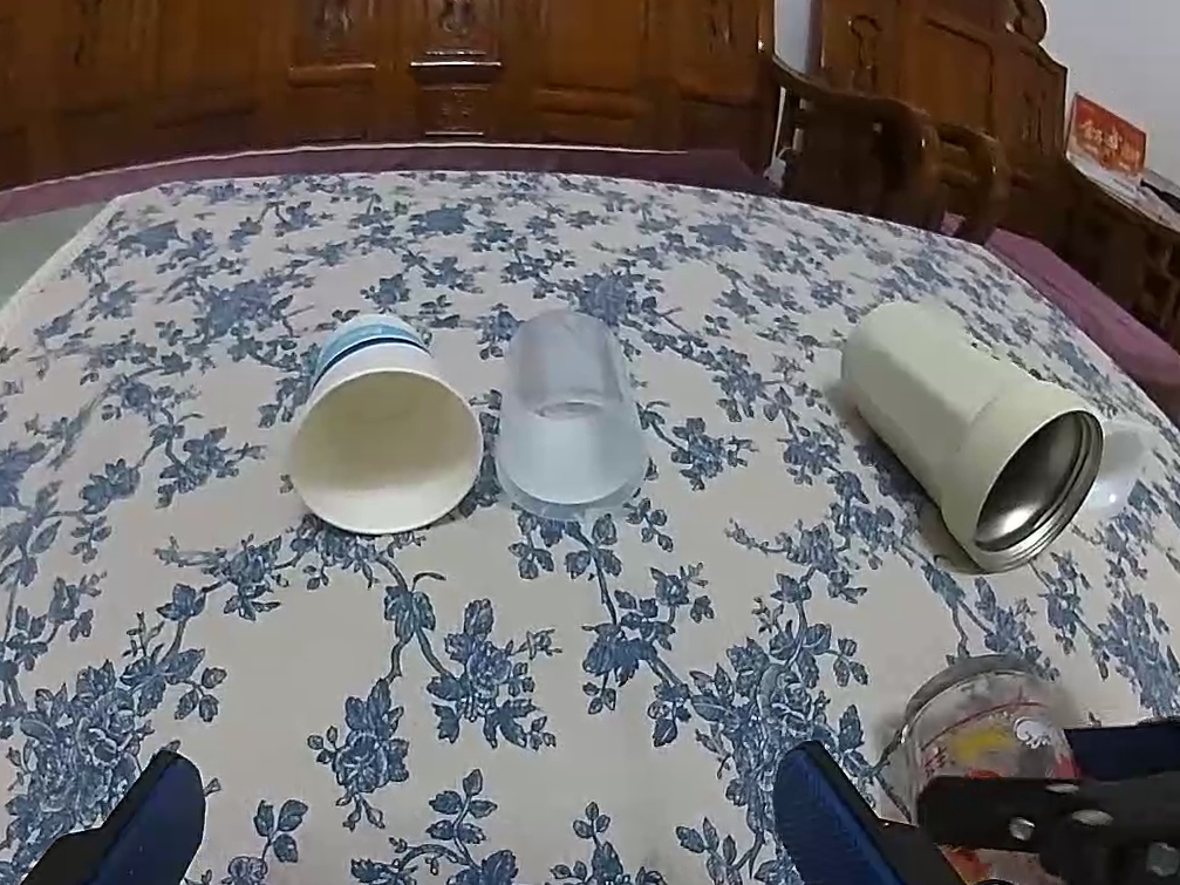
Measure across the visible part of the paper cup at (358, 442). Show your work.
True span: about 6.9 cm
Edges: (292, 485), (449, 386)
Span in pixels = sqrt((449 - 292)^2 + (485 - 386)^2) = 186 px
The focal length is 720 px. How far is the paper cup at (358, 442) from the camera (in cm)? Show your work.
Depth = focal length * true span / span in pixels = 720 * 6.9 / 186 = 26.7 cm
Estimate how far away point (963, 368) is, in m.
0.273
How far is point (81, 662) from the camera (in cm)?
22.9
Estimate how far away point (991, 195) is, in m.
0.702
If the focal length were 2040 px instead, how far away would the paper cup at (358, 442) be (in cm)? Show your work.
Depth = focal length * true span / span in pixels = 2040 * 6.9 / 186 = 75.7 cm
